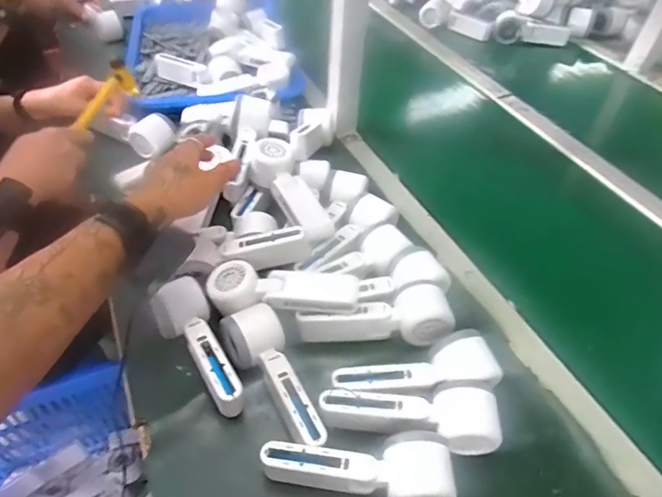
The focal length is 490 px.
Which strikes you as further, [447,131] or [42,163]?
[447,131]

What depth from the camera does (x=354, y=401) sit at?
17.88 inches

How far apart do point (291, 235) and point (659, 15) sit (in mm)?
904

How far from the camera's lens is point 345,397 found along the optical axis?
454 millimetres

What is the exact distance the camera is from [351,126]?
2.719 feet

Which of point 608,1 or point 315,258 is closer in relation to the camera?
point 315,258

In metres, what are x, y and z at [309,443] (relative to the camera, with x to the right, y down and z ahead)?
(-0.019, 0.173, 0.423)

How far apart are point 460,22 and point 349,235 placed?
0.790 meters

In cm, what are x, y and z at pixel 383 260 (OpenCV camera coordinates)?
(6.2, 1.5, 58.3)

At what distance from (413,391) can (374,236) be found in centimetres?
20.3

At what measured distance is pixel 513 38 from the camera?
42.61 inches

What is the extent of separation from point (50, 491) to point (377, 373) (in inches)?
29.96

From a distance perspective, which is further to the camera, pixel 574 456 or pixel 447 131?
pixel 447 131

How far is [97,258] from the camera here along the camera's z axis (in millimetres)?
406

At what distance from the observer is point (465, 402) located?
456 mm

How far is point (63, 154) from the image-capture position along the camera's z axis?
22.77 inches

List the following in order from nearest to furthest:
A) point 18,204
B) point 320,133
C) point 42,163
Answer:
point 18,204, point 42,163, point 320,133

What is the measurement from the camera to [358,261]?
57.4cm

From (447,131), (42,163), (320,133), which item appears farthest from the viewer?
(447,131)

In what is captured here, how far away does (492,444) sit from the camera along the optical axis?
43.7 cm

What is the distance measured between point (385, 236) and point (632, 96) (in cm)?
77.8

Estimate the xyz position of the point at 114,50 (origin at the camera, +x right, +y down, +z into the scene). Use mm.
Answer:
(-451, -410, 1008)

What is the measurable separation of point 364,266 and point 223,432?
0.791 feet
